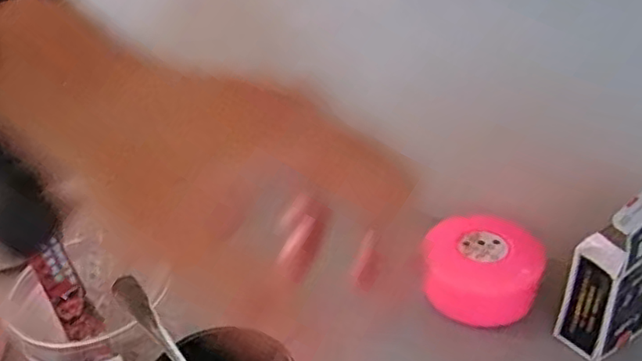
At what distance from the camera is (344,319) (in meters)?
0.51

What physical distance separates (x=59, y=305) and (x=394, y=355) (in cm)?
25.9

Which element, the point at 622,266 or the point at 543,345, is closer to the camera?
the point at 622,266

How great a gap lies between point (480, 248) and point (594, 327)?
10.1 cm

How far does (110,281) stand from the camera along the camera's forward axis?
470 millimetres

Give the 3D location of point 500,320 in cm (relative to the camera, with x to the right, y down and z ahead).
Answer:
(14.2, 11.2, 50.7)

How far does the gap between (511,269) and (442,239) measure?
61mm

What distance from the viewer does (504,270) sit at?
1.632 ft

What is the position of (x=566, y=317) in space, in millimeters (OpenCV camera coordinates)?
(185, 103, 481)

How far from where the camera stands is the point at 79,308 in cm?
46.2

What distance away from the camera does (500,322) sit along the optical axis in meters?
0.51

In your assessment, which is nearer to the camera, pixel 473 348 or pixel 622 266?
pixel 622 266

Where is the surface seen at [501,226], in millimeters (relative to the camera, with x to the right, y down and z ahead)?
(154, 39, 541)

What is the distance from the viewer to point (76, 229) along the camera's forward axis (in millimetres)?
486

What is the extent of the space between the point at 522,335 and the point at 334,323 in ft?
0.49

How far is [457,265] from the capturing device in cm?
50.4

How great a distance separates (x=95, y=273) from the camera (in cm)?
47.0

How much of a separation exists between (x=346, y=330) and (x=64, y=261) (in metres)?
0.23

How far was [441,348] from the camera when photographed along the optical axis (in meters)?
0.50

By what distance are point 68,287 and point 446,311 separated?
30.2 centimetres
